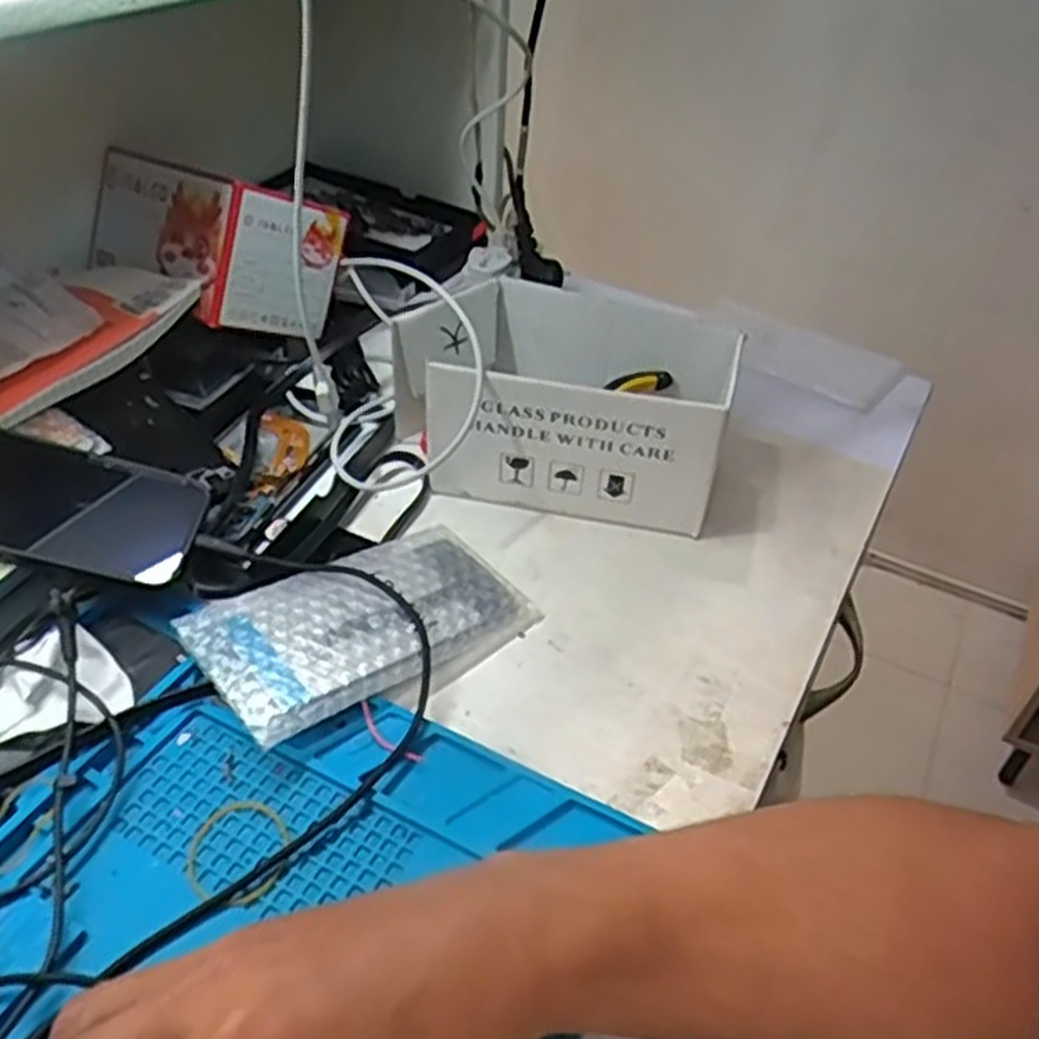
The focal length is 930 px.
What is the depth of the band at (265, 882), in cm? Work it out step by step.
Edge pixels: (184, 862), (287, 862)
True span ≈ 4.4 cm
Span in the image = 287 - 184 = 103 px
Depth = focal length * true span / span in the image = 930 * 4.4 / 103 = 39.7 cm
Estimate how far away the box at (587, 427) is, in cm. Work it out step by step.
Edge pixels: (392, 349), (731, 406)
True span ≈ 22.1 cm
Span in the image = sqrt((731 - 392)^2 + (406 - 349)^2) = 344 px
Depth = focal length * true span / span in the image = 930 * 22.1 / 344 = 59.7 cm
